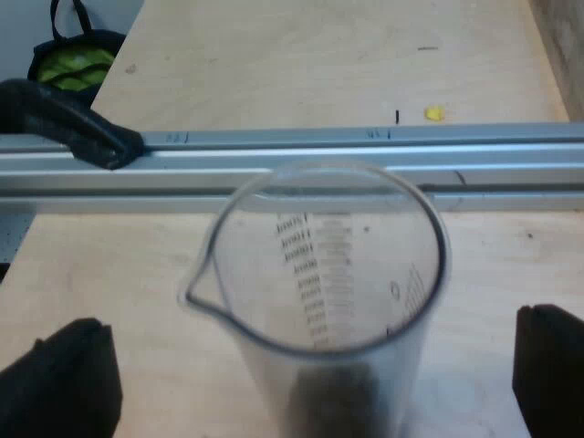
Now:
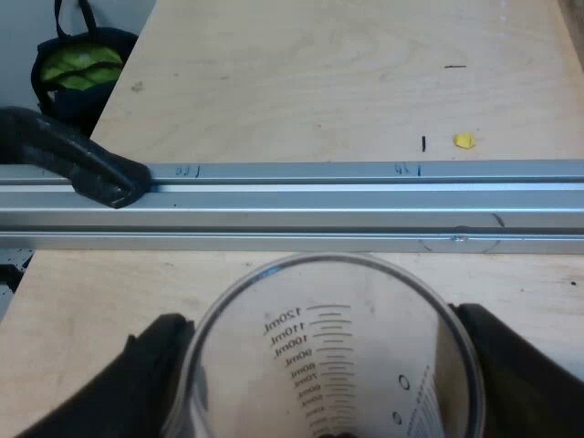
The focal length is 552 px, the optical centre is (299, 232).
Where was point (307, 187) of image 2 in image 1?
[286, 151]
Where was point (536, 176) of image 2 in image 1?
[494, 138]
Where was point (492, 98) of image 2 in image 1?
[461, 76]
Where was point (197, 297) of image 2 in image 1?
[188, 254]
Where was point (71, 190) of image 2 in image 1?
[70, 156]
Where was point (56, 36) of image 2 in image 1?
[52, 38]
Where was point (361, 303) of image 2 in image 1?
[324, 221]
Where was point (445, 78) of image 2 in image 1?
[419, 58]
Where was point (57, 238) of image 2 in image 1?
[56, 202]
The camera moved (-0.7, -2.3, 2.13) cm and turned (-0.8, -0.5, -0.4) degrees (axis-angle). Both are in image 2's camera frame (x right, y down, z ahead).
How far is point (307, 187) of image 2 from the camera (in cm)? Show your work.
Match in image 1: (286, 151)
Lens distortion: small
Corrected for the turn = (286, 151) rotated by (0.8, 0.5, 0.4) degrees = (291, 143)
Parallax in y = 143 − 187 = -44 px
Pixels from centre = 143 − 232 = -89 px
Depth = (focal length × move down − pixels from centre × move ahead) / parallax = (552 × (-2.3) − (-89) × 2.13) / (-44) = (-1269.6 − (-189.57)) / (-44) = -1080.03 / (-44) = 24.5 cm
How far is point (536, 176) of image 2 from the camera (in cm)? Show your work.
Match in image 1: (494, 138)
Lens distortion: small
Corrected for the turn = (494, 138) rotated by (0.8, 0.5, 0.4) degrees = (501, 131)
Parallax in y = 131 − 176 = -45 px
Pixels from centre = 131 − 232 = -101 px
Depth = (focal length × move down − pixels from centre × move ahead) / parallax = (552 × (-2.3) − (-101) × 2.13) / (-45) = (-1269.6 − (-215.13)) / (-45) = -1054.47 / (-45) = 23.4 cm
